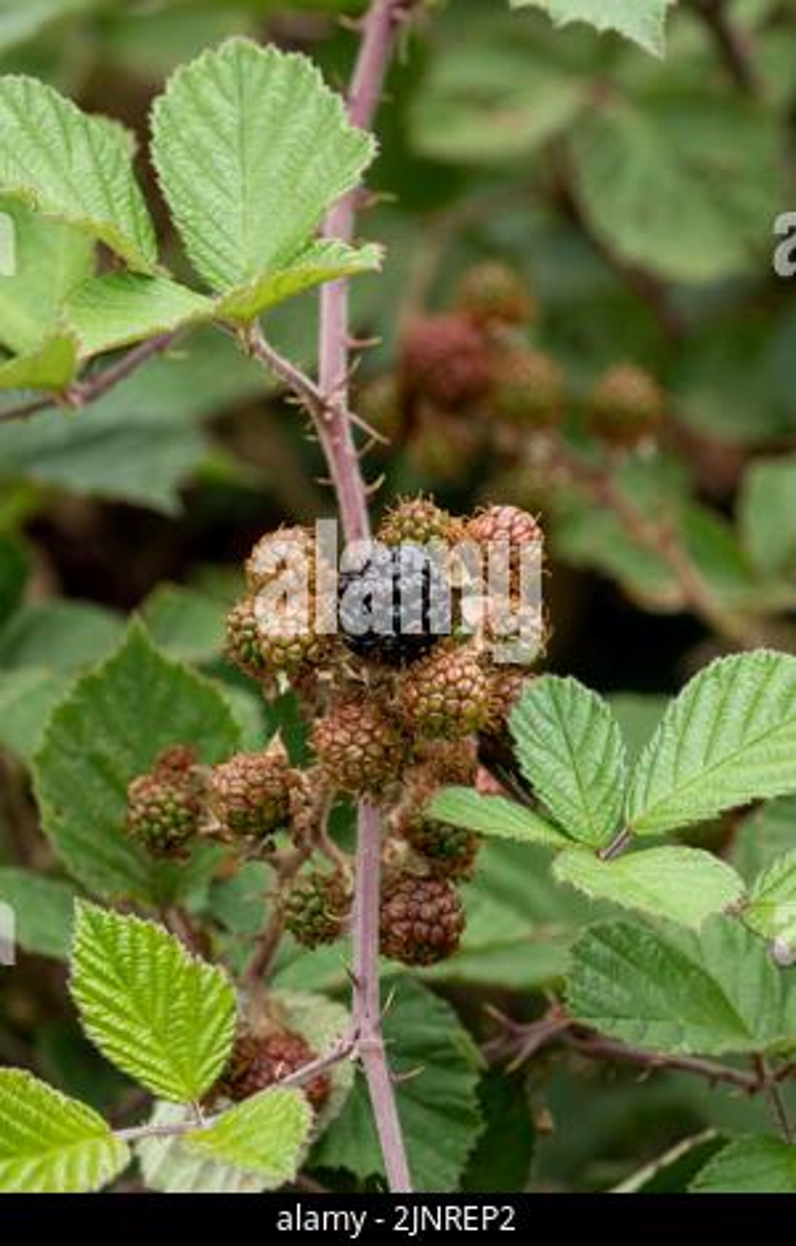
What's your best estimate of how long the unripe green blackberry at 168,804 is?
a) 3.3 cm
b) 11.0 cm
c) 6.0 cm
d) 1.8 cm
d
gripper aperture needed for the ripe black blackberry at 394,605?
a) 1.8 cm
b) 2.9 cm
a
Find which of the green leaf at 118,756 and the ripe black blackberry at 394,605 lies farther from the camera.
a) the green leaf
b) the ripe black blackberry
a
I need the width of the unripe green blackberry at 168,804. Use centimetres.
1.3 cm
Give me the width of the green leaf at 118,756, please.
a) 10.6 cm
b) 6.8 cm
c) 4.3 cm
c
